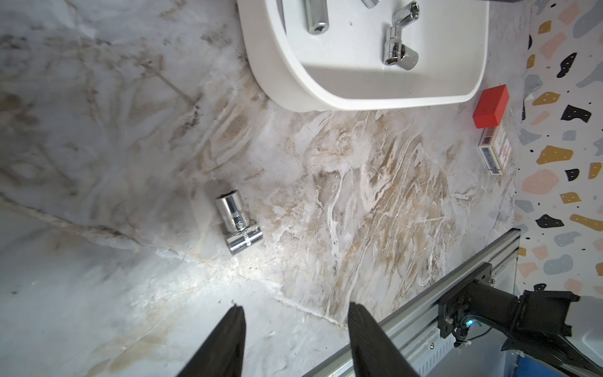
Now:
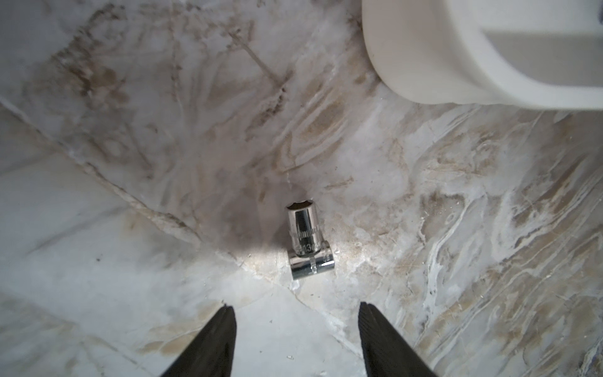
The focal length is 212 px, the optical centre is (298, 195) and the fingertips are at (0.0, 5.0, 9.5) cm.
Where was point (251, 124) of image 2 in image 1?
[173, 135]
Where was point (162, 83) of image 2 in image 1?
[77, 105]
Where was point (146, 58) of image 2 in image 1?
[56, 84]
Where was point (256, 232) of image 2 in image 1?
[193, 226]
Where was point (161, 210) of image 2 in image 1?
[91, 224]
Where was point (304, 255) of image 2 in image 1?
[237, 233]
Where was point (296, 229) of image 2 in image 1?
[227, 212]
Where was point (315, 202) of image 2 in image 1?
[238, 190]
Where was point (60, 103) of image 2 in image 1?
out of view
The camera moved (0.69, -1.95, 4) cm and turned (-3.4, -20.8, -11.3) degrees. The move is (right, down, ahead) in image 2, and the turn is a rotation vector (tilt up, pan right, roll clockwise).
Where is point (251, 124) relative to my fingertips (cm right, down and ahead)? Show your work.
Same point in image 1: (173, 135)
Lens distortion: small
With the camera's turn undone = (173, 135) rotated by (3.4, 20.8, 11.3) degrees = (273, 115)
Parallax in x = 273 − 251 = 22 px
Pixels from centre = 273 − 298 = -25 px
Depth = (focal length × move right − pixels from centre × move ahead) / parallax = (212 × 0.69 − (-25) × 4) / 22 = (146.28 − (-100)) / 22 = 246.28 / 22 = 11.2 cm
Right of the camera ≈ -2.5 cm
Down from the camera ≈ -3.5 cm
Offset = (right, down, depth) − fingertips = (-2.5, -3.5, 11.2) − (0.0, 5.0, 9.5) = (-2.5, -8.5, 1.7) cm
If I closed now, would that point be between the fingertips? no
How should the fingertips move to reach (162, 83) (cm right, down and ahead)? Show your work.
Same point in image 1: (77, 105)
Lens distortion: small
With the camera's turn undone = (77, 105) rotated by (3.4, 20.8, 11.3) degrees = (210, 85)
Parallax in x = 210 − 162 = 48 px
Pixels from centre = 210 − 298 = -88 px
Depth = (focal length × move right − pixels from centre × move ahead) / parallax = (212 × 0.69 − (-88) × 4) / 48 = (146.28 − (-352)) / 48 = 498.28 / 48 = 10.4 cm
Right of the camera ≈ -6.7 cm
Down from the camera ≈ -5.2 cm
Offset = (right, down, depth) − fingertips = (-6.7, -5.2, 10.4) − (0.0, 5.0, 9.5) = (-6.7, -10.2, 0.9) cm
If I closed now, would that point be between the fingertips? no
